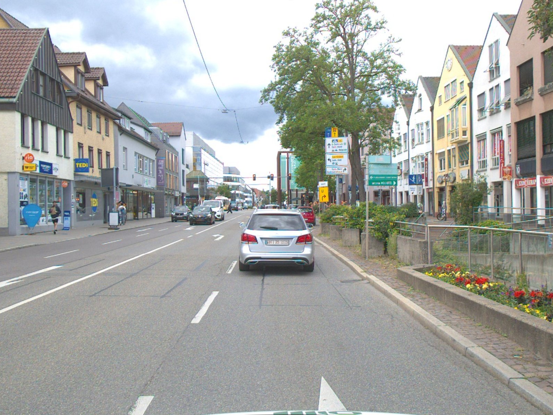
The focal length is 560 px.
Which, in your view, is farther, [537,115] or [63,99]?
[63,99]

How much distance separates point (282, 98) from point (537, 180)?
1794 cm

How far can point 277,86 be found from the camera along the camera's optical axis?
42357 mm

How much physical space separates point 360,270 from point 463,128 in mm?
41158

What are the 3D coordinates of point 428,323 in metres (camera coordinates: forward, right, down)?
(7.38, 2.02, 1.47)

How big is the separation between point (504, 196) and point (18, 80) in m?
34.6

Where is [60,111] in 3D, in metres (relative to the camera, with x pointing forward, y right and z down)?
(35.93, -13.78, -5.85)

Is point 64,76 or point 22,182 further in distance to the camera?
point 64,76

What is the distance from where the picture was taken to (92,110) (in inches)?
1697

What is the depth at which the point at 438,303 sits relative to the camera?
8378mm

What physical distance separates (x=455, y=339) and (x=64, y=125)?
34.7m

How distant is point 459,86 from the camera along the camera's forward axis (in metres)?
52.5

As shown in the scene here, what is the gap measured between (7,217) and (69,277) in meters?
19.9

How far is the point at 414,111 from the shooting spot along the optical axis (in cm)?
6849

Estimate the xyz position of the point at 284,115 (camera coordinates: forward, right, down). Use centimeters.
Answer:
(4357, 61, -682)

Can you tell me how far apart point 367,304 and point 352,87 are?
112 feet

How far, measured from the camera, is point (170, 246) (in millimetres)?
21317

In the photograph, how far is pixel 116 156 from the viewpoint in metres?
50.1

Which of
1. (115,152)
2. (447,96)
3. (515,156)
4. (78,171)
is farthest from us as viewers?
(447,96)

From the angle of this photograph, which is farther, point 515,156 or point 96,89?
point 96,89

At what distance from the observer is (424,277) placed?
377 inches

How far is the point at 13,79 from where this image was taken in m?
31.1

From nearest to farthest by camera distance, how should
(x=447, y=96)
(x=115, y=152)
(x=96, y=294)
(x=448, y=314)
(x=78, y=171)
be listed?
(x=448, y=314), (x=96, y=294), (x=78, y=171), (x=115, y=152), (x=447, y=96)
